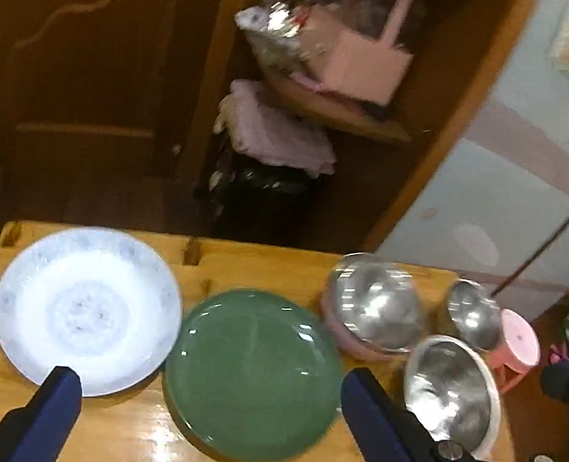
camera range to the point at (330, 229)	1.074 metres
the point at (183, 380) distance from lens	0.305 metres
the point at (229, 165) z-depth	1.116 metres
depth reading for the point at (316, 95)	0.748 metres
the point at (433, 92) depth from viewpoint	0.693 metres
far object the point at (196, 137) vs the point at (356, 226)	the point at (196, 137)
distance from the point at (330, 229) to the point at (183, 380)	0.811 metres
